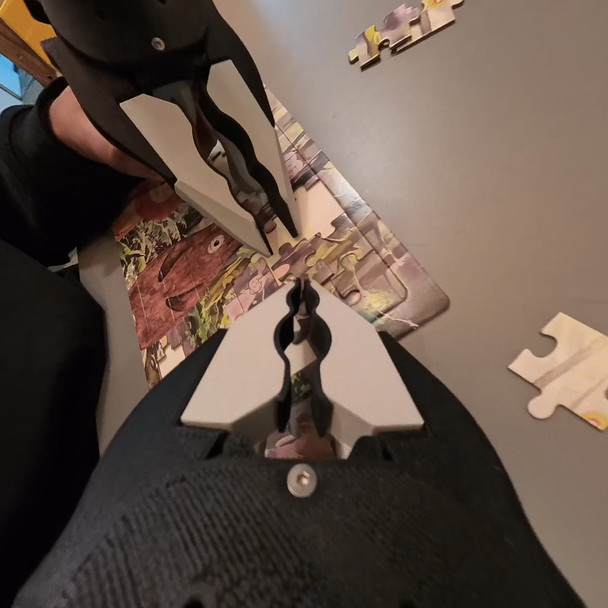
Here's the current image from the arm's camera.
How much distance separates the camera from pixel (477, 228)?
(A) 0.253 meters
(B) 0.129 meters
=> (B) 0.129 meters
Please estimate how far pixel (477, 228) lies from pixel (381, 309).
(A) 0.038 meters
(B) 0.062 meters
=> (B) 0.062 meters
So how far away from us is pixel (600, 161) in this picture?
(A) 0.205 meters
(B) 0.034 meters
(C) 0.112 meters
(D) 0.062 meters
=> (C) 0.112 meters
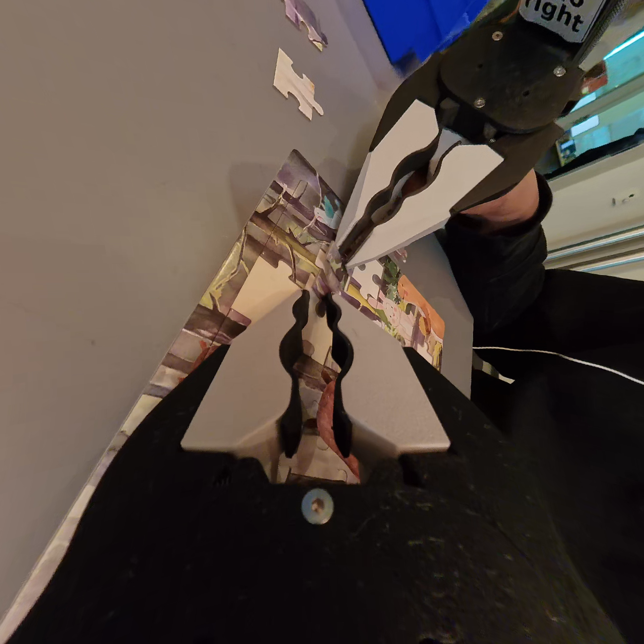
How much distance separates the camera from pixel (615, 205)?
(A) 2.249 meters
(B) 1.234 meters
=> (A) 2.249 meters
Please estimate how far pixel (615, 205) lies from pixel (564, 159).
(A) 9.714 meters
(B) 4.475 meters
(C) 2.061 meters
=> (C) 2.061 meters
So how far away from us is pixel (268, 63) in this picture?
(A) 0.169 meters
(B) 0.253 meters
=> (A) 0.169 meters
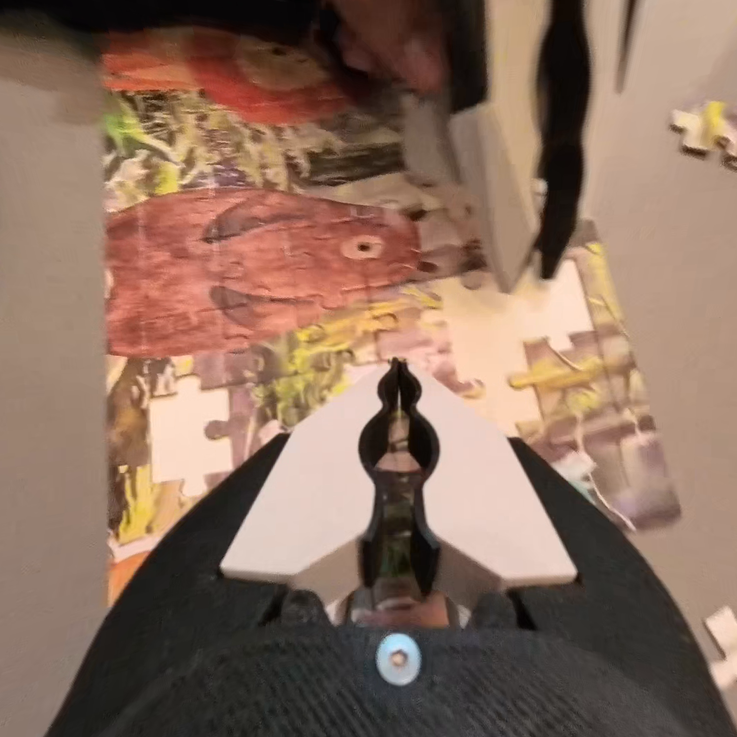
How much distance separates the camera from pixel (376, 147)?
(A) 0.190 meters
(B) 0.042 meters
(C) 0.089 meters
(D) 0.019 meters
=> (A) 0.190 meters
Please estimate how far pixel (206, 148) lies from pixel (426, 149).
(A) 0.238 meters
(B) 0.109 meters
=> (B) 0.109 meters
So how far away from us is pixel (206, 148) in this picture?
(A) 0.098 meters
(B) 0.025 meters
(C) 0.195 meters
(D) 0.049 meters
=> (C) 0.195 meters
